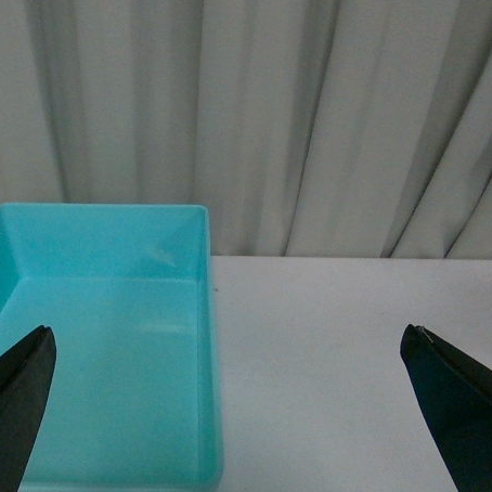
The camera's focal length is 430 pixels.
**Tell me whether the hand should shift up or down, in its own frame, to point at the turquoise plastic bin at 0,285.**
The gripper should go down.

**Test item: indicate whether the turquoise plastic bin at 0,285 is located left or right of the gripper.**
I'm going with left.

